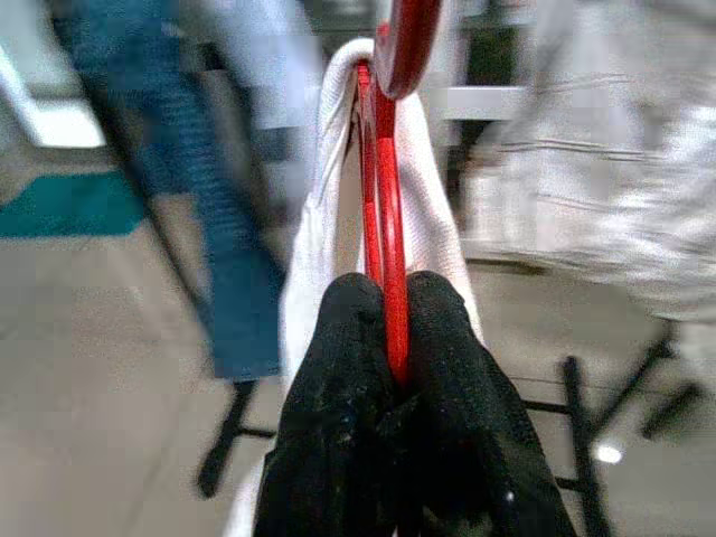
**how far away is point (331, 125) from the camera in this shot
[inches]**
roughly 5.1 inches

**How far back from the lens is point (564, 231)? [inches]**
roughly 18.6 inches

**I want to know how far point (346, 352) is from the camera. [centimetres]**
roughly 6.5 centimetres

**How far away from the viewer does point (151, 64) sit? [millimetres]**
roughly 320 millimetres

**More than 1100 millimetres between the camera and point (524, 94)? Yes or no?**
no

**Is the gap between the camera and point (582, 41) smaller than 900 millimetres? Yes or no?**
yes

